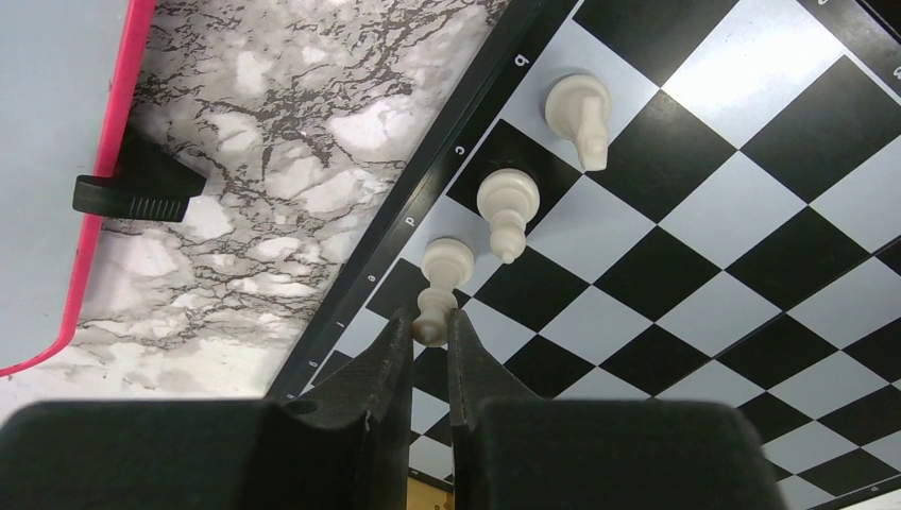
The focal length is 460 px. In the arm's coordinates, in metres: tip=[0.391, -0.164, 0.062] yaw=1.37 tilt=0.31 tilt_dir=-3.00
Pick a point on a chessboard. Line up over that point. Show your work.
Chessboard: pixel (699, 286)
Going straight down, the gripper lands at: (442, 270)
Offset right in the image ≈ 0.093 m
Offset up in the image ≈ 0.000 m
Image right, in the arm's axes = (cos(yaw), sin(yaw)) = (cos(1.37), sin(1.37)) = (0.199, 0.980)
Image up, in the arm's axes = (-sin(yaw), cos(yaw)) = (-0.980, 0.199)
Move = offset right × image right + offset up × image up = 0.093 × (0.199, 0.980) + 0.000 × (-0.980, 0.199) = (0.019, 0.091) m
Goal = tip + move = (0.391, -0.164) + (0.019, 0.091) = (0.410, -0.073) m
Length of the move = √(0.019² + 0.091²) = 0.093 m
Already lined up (within 0.02 m)? 0.093 ≥ 0.02, so no
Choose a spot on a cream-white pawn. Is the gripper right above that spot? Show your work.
Cream-white pawn: pixel (448, 260)
Going straight down, the gripper lands at: (442, 270)
Offset right in the image ≈ 0.004 m
Offset up in the image ≈ 0.010 m
Image right, in the arm's axes = (cos(yaw), sin(yaw)) = (cos(1.37), sin(1.37)) = (0.199, 0.980)
Image up, in the arm's axes = (-sin(yaw), cos(yaw)) = (-0.980, 0.199)
Move = offset right × image right + offset up × image up = 0.004 × (0.199, 0.980) + 0.010 × (-0.980, 0.199) = (-0.009, 0.006) m
Goal = tip + move = (0.391, -0.164) + (-0.009, 0.006) = (0.382, -0.158) m
Length of the move = √((-0.009)² + 0.006²) = 0.011 m
Lined up (within 0.02 m)? 0.011 < 0.02, so yes
